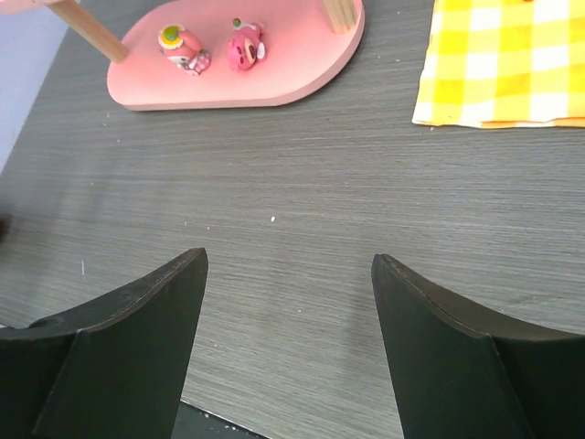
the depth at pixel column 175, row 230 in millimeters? 415 millimetres
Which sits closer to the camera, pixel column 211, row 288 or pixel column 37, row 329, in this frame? pixel column 37, row 329
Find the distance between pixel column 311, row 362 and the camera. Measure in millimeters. 301 millimetres
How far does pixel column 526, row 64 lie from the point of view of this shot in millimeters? 301 millimetres
